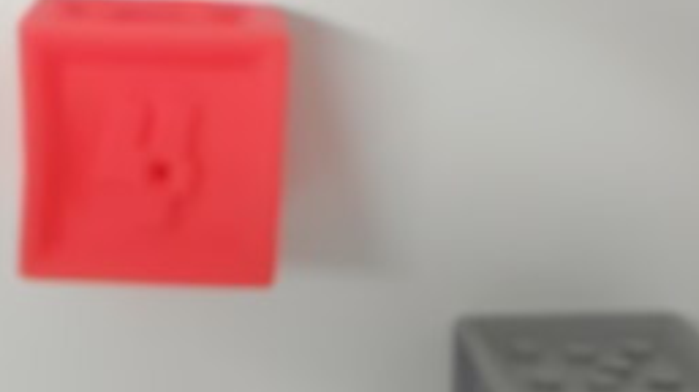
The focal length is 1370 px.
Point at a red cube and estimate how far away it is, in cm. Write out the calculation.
Position in the image: (156, 96)
Edges: (26, 134), (281, 146)
Apparent size = √((281 − 26)² + (146 − 134)²) = 255 px
Actual size ≈ 5.2 cm
Distance from the camera = focal length × actual size / apparent size = 1370 × 5.2 / 255 = 27.9 cm
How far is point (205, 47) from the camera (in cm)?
27.4
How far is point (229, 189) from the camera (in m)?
0.282
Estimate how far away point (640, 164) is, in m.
0.329
